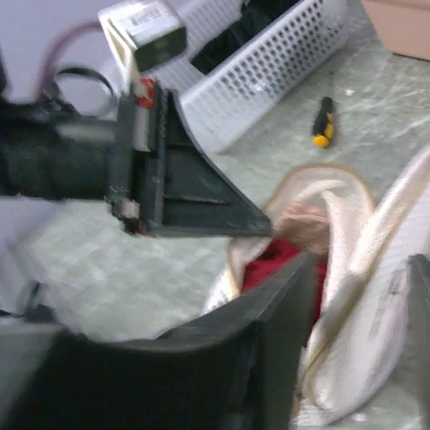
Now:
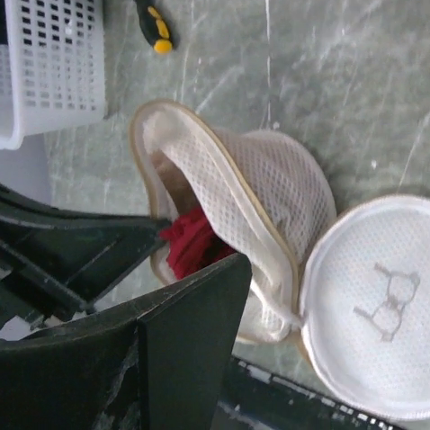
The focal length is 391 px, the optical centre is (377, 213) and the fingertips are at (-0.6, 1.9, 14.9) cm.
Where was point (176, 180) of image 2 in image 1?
[295, 234]
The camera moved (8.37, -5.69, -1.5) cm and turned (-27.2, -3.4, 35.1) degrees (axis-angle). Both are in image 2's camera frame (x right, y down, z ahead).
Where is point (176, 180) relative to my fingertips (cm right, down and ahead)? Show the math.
Match in image 1: (295, 234)
Lens distortion: small
Corrected for the turn = (295, 234) rotated by (27.2, 3.4, -35.1) degrees = (284, 92)
Disparity in x = 284 - 176 = 108 px
Pixels from centre = 284 - 377 = -93 px
Depth = (focal length * move right - pixels from centre * move ahead) / disparity = (391 * 8.37 - (-93) * (-1.5)) / 108 = (3272.67 - 139.5) / 108 = 3133.17 / 108 = 29.0 cm
Right of the camera = (x - centre x) * depth / focal length = (176 - 377) * 29.0 / 391 = -14.9 cm
Down from the camera = (y - centre y) * depth / focal length = (180 - 213) * 29.0 / 391 = -2.4 cm
From the fingertips = (right, down, depth) - fingertips = (-14.9, -2.4, 29.0) - (-0.6, 1.9, 14.9) = (-14.3, -4.3, 14.1) cm
If I closed now, would that point be between the fingertips? no
